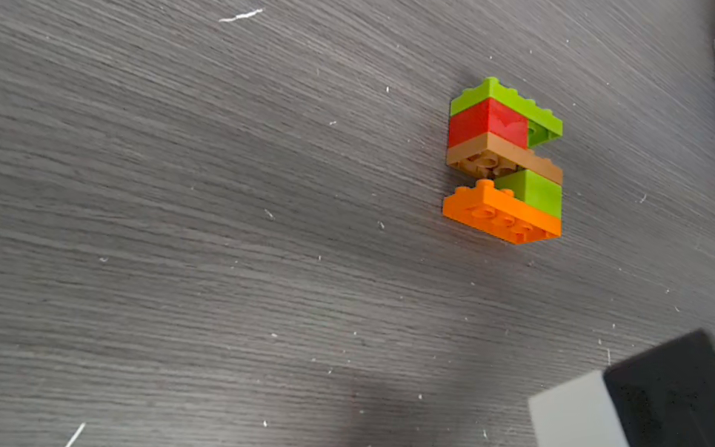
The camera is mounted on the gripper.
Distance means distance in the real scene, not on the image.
1. The point at (x=705, y=112) and the point at (x=498, y=180): distance?
approx 14.2in
2. For this image, determine the depth of the point at (x=609, y=87).
Approximately 16.3in.
3. Find the depth of the point at (x=705, y=112).
20.4in.
4. how about the point at (x=71, y=269), is it farther than 10in from the camera
(yes/no)
No
